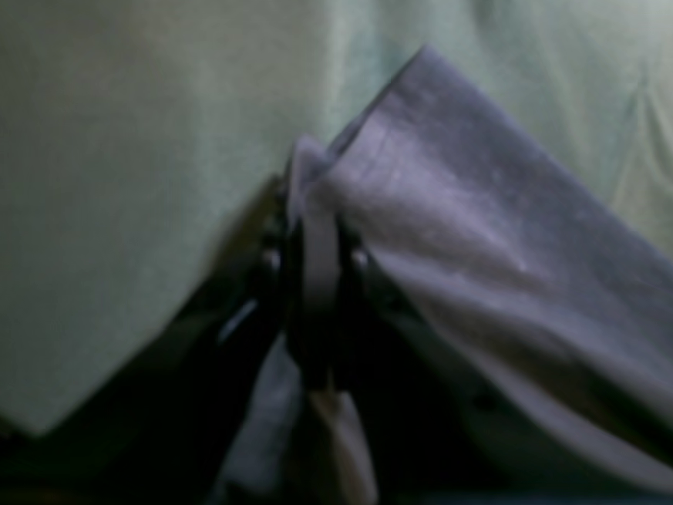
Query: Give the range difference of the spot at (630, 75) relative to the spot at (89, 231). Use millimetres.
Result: about 83 mm
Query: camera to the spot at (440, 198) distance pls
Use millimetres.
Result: about 161 mm
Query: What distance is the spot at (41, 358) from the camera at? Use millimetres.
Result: about 117 mm
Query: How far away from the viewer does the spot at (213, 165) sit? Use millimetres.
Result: about 145 mm
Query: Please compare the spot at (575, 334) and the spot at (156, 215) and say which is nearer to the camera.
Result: the spot at (156, 215)
